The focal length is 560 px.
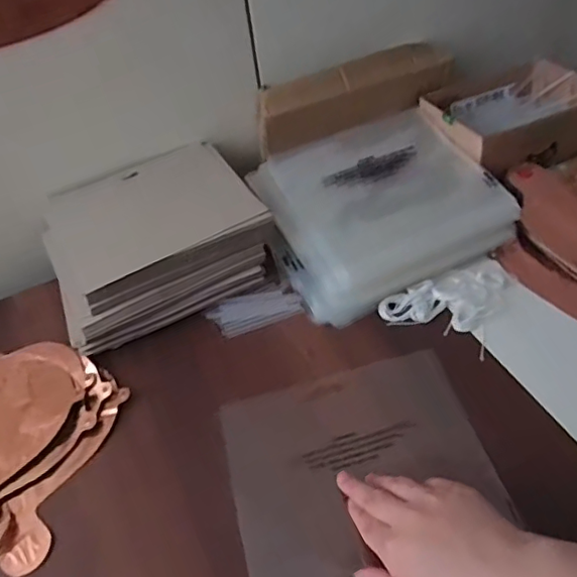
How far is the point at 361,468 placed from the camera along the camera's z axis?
0.44 m

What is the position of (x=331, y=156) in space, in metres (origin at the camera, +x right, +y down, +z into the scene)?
(0.049, -0.151, 0.647)

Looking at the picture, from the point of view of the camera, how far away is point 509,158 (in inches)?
26.63

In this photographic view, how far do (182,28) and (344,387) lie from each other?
0.47m

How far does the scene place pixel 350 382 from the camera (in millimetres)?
498

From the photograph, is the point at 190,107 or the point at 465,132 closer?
the point at 465,132

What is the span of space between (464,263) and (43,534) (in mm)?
451

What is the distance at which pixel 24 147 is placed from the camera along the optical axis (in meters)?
0.66

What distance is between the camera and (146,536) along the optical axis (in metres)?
0.42

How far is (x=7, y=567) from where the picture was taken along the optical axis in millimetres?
423

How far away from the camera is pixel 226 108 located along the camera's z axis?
2.343 feet

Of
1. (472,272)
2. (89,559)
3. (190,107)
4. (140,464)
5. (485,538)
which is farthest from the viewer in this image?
(190,107)

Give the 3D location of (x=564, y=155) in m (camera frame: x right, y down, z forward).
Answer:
(0.316, -0.152, 0.645)

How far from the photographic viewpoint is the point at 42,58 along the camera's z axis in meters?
0.64

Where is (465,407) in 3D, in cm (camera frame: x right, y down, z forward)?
(14.7, 9.8, 46.9)

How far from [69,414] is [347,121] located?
436 millimetres

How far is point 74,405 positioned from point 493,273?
419mm

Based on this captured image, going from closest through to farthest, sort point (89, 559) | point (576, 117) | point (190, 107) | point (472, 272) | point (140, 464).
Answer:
point (89, 559), point (140, 464), point (472, 272), point (576, 117), point (190, 107)

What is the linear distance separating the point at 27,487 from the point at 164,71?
490 millimetres

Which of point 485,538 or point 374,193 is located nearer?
point 485,538

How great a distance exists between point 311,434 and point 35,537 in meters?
0.23

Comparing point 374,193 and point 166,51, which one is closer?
point 374,193

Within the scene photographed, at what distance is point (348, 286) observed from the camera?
548mm
